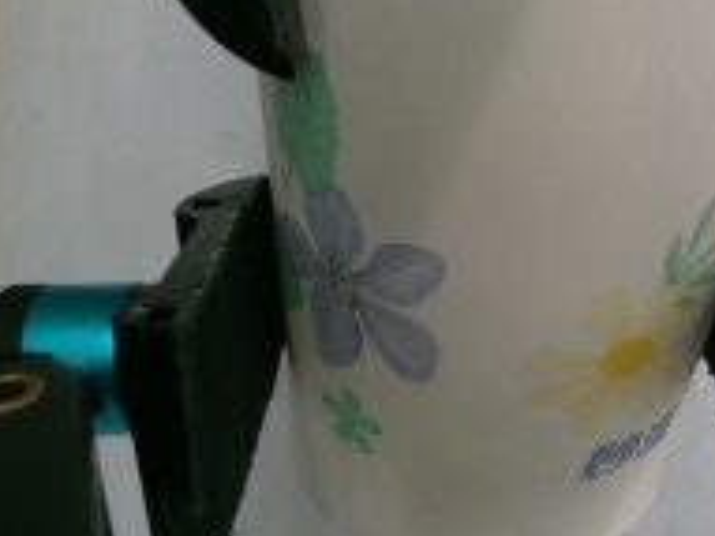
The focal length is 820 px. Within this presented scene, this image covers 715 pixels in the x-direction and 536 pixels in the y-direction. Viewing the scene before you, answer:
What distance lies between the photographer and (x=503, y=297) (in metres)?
0.069

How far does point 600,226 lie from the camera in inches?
2.56

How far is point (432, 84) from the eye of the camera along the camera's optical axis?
0.061 metres

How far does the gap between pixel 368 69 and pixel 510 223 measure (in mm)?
17

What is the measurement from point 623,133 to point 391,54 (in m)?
0.019

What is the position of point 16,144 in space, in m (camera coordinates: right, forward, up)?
(-0.065, 0.161, 0.024)

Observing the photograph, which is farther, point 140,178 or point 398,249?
point 140,178

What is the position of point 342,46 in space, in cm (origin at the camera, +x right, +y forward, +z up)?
(-0.1, 6.4, 1.7)

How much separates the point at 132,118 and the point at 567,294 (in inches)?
4.68

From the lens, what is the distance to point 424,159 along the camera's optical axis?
65 mm

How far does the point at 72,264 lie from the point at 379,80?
0.106 meters

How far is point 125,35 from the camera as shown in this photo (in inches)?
6.74

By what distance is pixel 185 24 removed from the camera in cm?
17.3

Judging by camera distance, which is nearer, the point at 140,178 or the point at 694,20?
the point at 694,20

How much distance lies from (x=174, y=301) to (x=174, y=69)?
11.2 centimetres

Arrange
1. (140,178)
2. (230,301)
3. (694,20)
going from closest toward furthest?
(694,20) → (230,301) → (140,178)

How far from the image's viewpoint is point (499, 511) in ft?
0.275

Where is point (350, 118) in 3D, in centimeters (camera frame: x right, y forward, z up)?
(0.0, 6.7, 1.2)

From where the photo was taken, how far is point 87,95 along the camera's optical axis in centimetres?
16.6

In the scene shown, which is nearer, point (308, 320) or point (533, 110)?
point (533, 110)

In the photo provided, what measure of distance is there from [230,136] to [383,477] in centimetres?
9.7

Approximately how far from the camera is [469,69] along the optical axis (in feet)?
0.196

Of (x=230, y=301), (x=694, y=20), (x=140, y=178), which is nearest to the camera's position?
(x=694, y=20)
